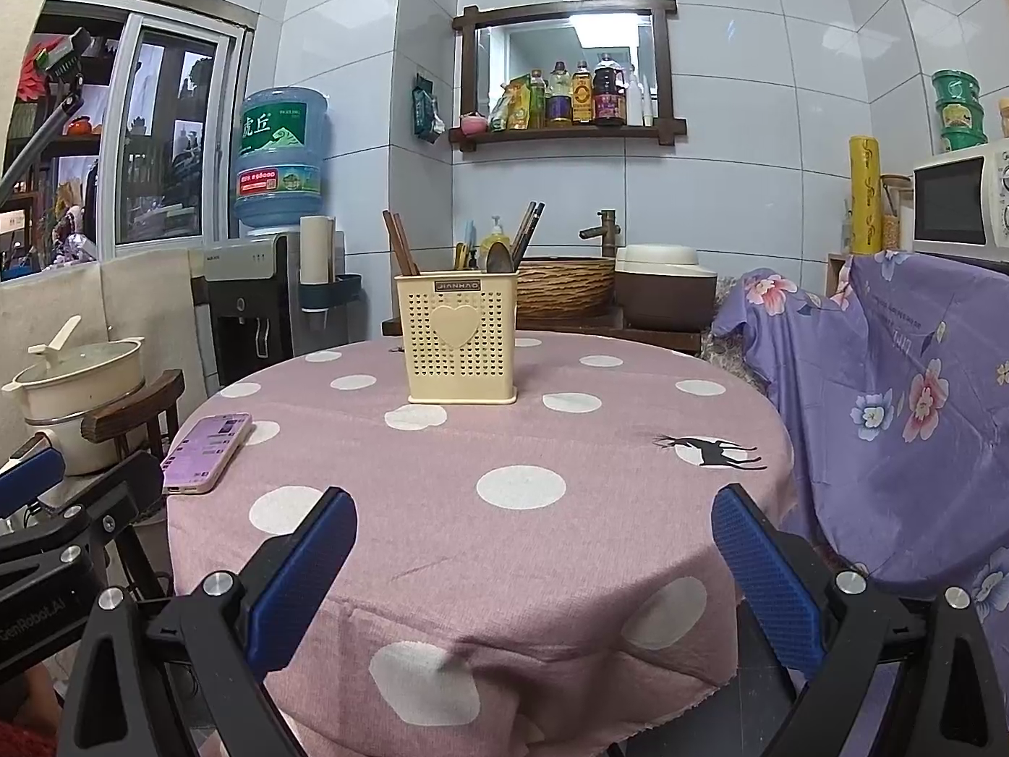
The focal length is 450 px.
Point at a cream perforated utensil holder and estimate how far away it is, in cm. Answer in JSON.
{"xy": [458, 318], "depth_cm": 50.3}
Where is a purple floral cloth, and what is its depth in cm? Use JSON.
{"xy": [871, 393], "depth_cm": 81.1}
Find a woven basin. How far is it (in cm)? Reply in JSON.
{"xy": [554, 288], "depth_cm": 103.4}
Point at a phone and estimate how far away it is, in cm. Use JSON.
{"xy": [197, 462], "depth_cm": 32.9}
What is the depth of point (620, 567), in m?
0.252
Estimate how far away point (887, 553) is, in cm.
54.1
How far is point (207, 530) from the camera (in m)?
0.253
